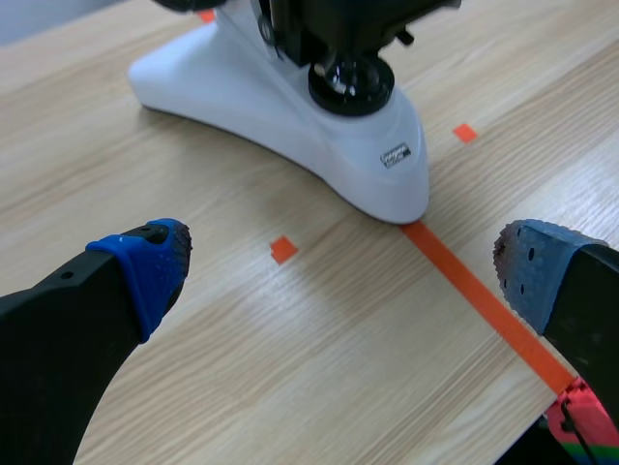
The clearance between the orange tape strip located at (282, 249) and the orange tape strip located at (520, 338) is 9.1 centimetres.
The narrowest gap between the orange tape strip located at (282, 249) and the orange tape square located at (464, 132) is 19.8 centimetres.
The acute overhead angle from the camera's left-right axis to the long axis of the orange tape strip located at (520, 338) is 54 deg.
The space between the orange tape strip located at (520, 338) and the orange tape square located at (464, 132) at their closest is 10.7 centimetres.
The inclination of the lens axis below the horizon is 62 deg.
